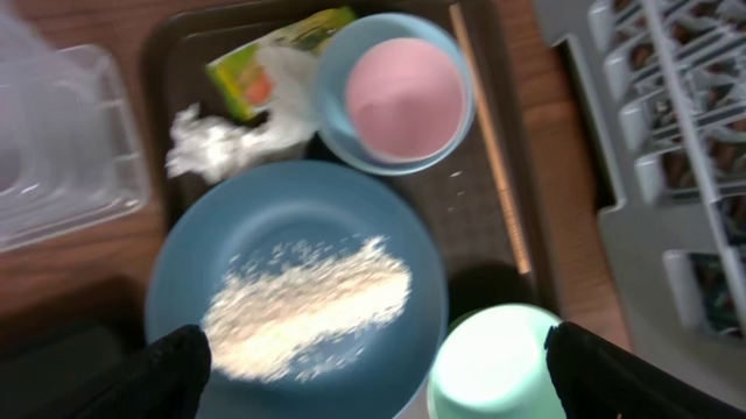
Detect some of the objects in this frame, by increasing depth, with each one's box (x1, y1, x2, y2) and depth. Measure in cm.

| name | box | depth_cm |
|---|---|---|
| pink cup | [345, 38, 466, 163] | 23.5 |
| gray dish rack | [534, 0, 746, 410] | 24.7 |
| crumpled white tissue | [166, 47, 318, 184] | 27.5 |
| blue bowl | [314, 13, 474, 176] | 28.1 |
| clear plastic container | [0, 2, 149, 251] | 29.4 |
| blue plate | [146, 161, 446, 419] | 29.8 |
| green yellow snack wrapper | [206, 7, 356, 120] | 30.2 |
| brown serving tray | [142, 0, 557, 317] | 32.1 |

